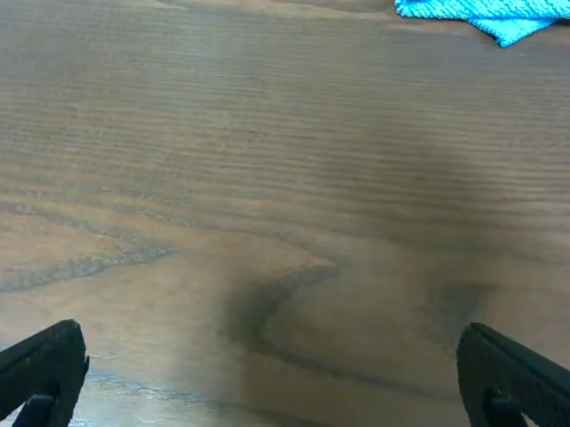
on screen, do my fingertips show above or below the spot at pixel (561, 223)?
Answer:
below
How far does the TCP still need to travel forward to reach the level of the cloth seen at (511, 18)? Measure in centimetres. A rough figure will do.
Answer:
22
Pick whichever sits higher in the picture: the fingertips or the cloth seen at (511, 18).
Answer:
the cloth seen at (511, 18)
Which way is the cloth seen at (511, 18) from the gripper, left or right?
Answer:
right
